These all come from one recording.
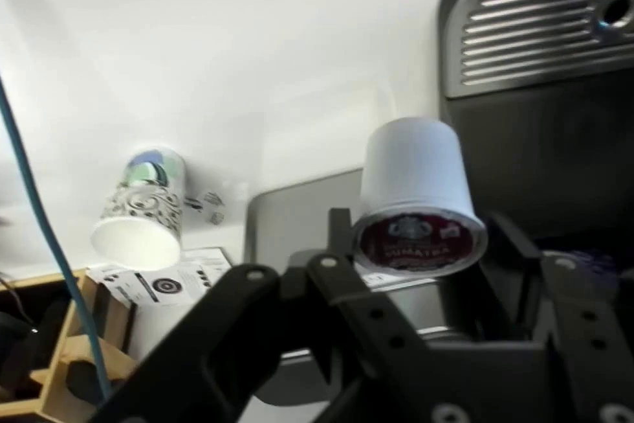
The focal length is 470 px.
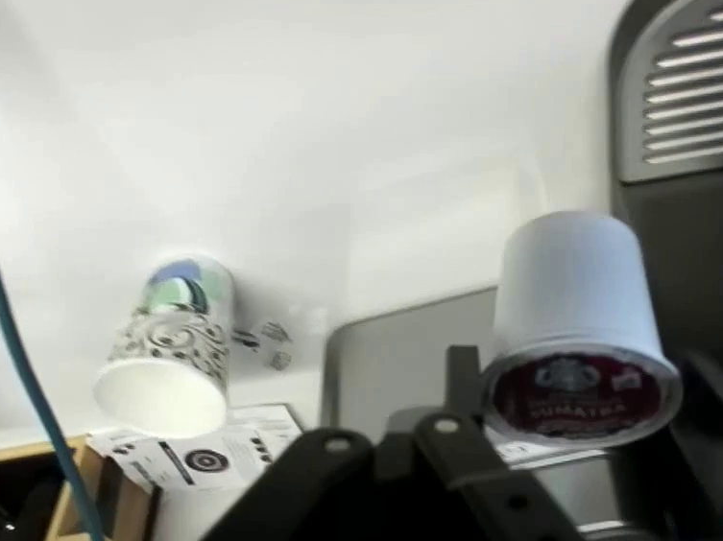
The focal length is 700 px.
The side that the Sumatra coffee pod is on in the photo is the right.
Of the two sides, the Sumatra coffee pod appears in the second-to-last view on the right.
